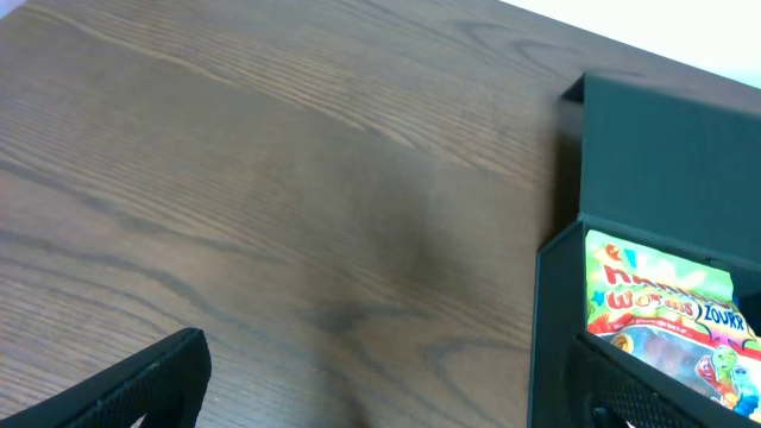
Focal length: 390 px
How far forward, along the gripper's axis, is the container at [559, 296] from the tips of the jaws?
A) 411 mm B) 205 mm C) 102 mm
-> B)
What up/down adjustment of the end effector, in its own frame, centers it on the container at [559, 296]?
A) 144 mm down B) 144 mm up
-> A)
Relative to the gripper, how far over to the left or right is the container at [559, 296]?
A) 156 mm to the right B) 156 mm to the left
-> A)
